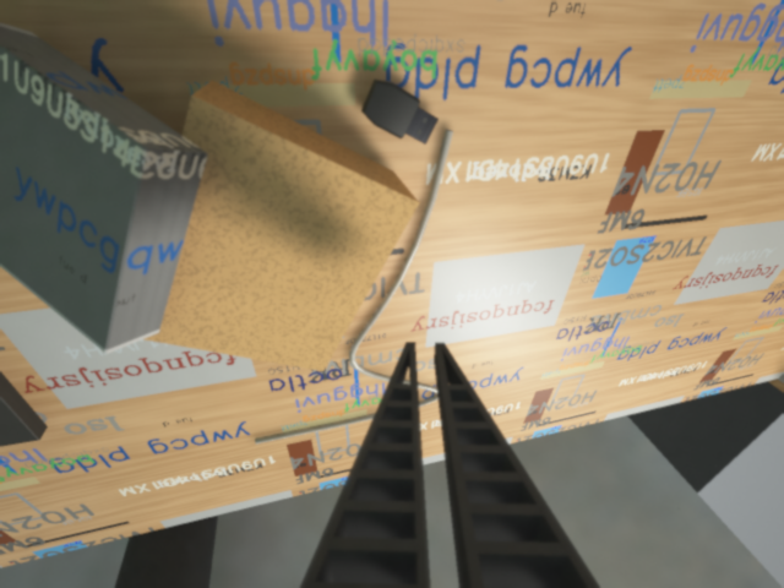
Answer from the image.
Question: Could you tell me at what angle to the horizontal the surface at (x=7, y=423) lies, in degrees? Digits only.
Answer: 0

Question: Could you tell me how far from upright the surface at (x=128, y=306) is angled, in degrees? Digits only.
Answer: 39

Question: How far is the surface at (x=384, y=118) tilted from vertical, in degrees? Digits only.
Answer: 89

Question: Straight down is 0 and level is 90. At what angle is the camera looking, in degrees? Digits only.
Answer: 39

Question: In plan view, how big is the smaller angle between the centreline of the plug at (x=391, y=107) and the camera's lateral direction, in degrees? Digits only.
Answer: 28

